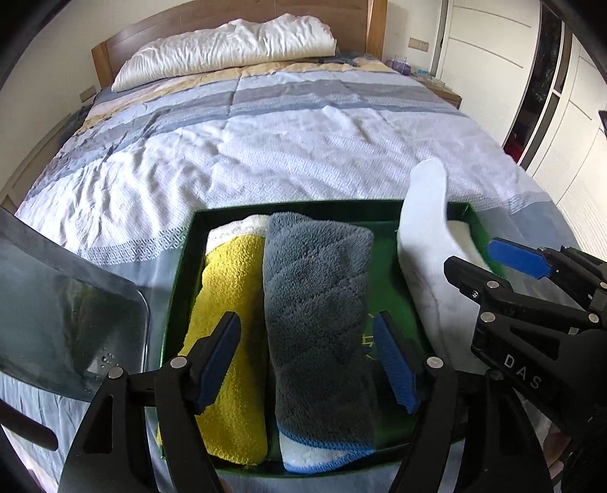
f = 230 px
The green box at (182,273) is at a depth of 17.6 cm.
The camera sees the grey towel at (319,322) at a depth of 12.5 cm.
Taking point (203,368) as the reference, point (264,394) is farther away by 6.1 cm.
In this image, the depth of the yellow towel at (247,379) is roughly 12.7 cm.
